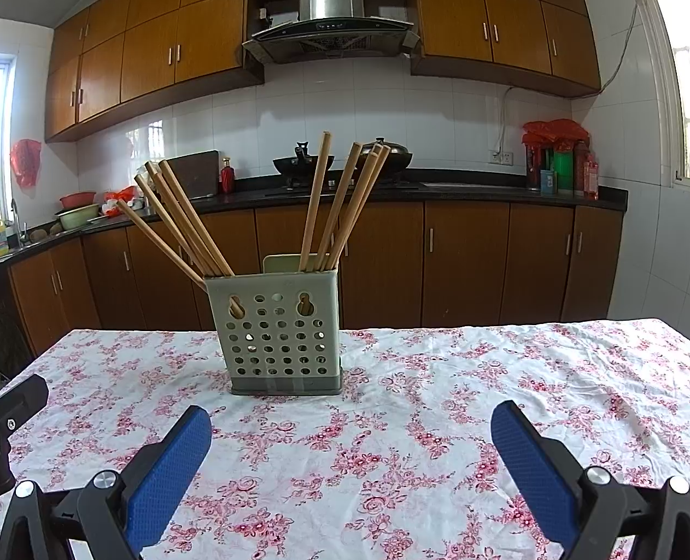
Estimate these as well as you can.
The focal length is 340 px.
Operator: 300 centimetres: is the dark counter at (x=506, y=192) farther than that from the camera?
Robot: No
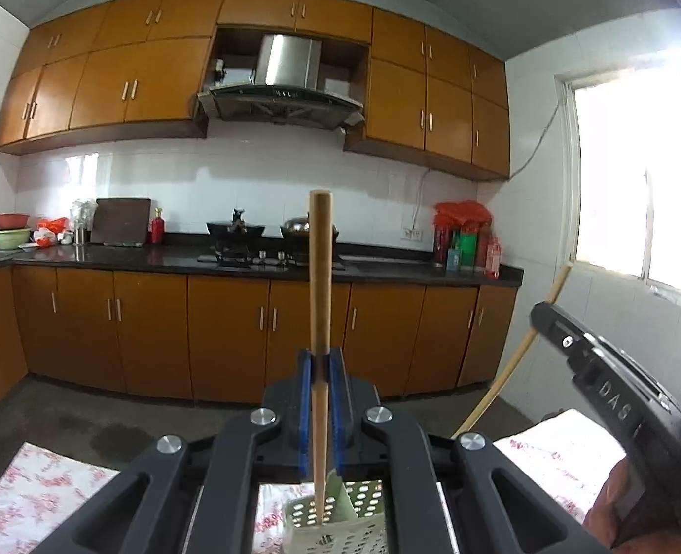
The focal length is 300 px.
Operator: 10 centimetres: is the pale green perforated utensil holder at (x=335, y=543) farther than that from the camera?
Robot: Yes
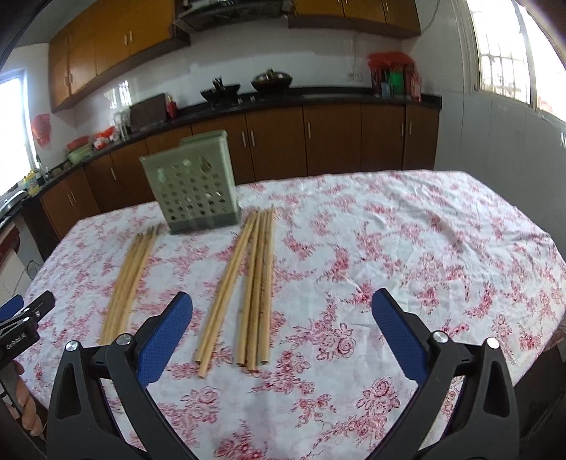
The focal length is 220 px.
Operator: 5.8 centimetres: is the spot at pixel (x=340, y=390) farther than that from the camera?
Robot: Yes
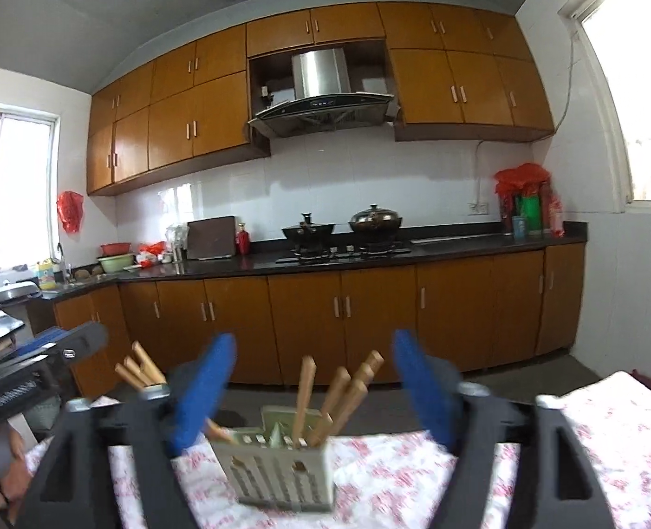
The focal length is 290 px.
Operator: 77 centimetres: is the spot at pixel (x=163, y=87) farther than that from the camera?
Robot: Yes
